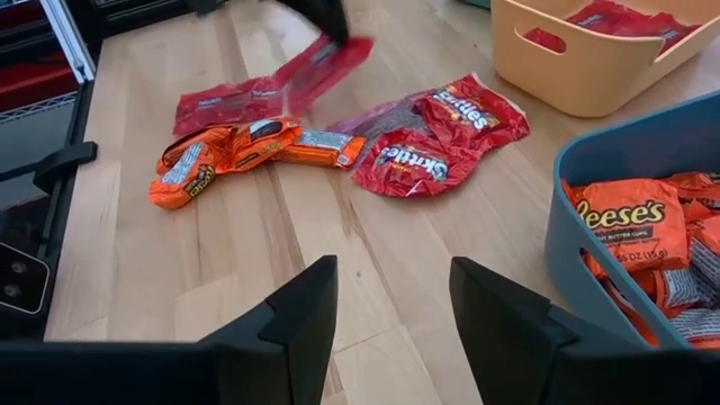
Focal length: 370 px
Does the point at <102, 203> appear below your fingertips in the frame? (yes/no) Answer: No.
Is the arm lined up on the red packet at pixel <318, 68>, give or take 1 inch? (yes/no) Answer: No
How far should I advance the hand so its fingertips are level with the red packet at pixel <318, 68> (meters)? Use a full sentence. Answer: Moving straight along its axis, the tool tip reaches the level of the red packet at pixel <318, 68> after 0.263 meters.
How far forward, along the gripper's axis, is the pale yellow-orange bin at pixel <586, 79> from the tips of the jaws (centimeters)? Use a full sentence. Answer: Counting only the direction the gripper points, the pale yellow-orange bin at pixel <586, 79> is ahead of the jaw tips by 18.6 centimeters.
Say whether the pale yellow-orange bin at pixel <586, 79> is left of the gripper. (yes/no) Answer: No
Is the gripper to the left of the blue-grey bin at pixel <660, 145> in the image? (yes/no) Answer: Yes
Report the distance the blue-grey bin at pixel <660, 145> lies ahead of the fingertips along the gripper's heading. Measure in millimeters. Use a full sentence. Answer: The remaining forward travel before the fingers are even with the blue-grey bin at pixel <660, 145> is 112 millimeters.
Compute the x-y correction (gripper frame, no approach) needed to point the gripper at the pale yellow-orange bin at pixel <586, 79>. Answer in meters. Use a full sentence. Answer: The in-plane displacement from the gripper axis to the pale yellow-orange bin at pixel <586, 79> amounts to 0.154 meters right and 0.048 meters up.
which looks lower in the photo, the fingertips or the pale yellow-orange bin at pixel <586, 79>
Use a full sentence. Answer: In the photo, the fingertips appear lower than the pale yellow-orange bin at pixel <586, 79>.
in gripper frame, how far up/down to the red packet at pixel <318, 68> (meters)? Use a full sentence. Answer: The TCP, moving up or down in the gripper frame to center on the red packet at pixel <318, 68>, needs to go 0.055 meters up.
